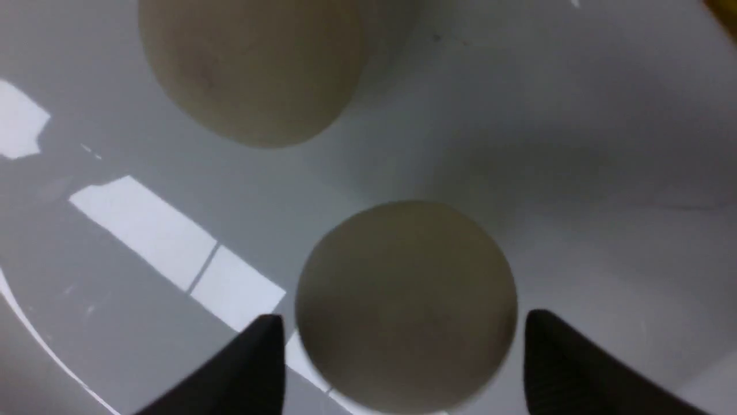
From the plate at (x=576, y=143) to the surface at (x=374, y=25) it is 3 inches.
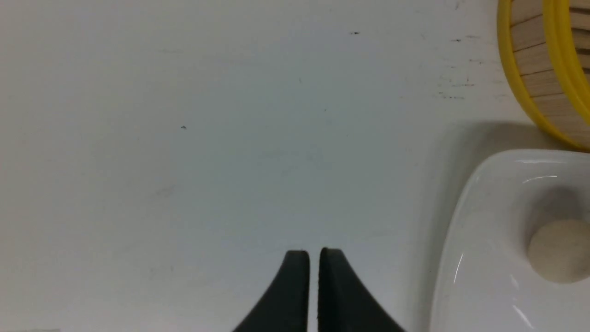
From the plate at (x=480, y=277) to the surface at (x=132, y=23) it is 13 inches.
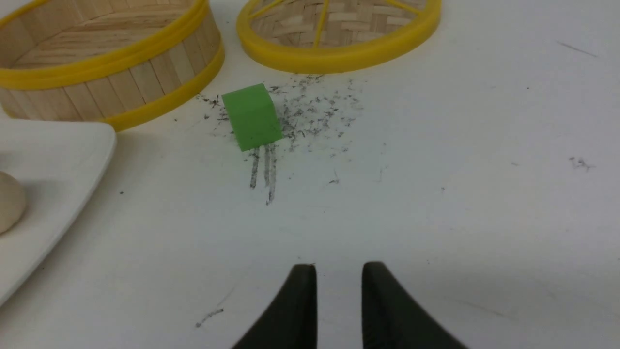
From the surface at (x=157, y=222) to the lid at (x=339, y=29) it is 10 inches.
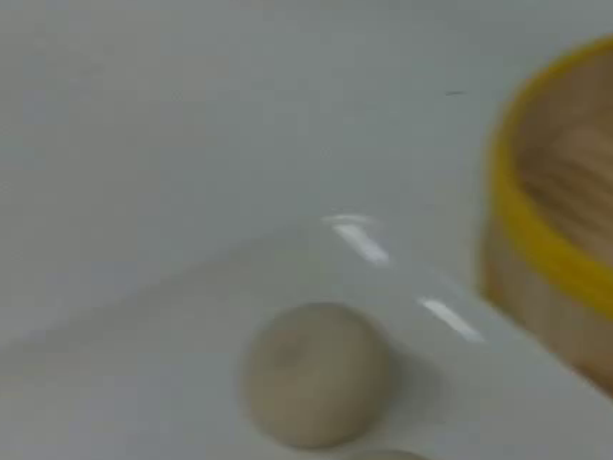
From the surface at (x=380, y=459) to the surface at (x=7, y=0) it is 19 inches.
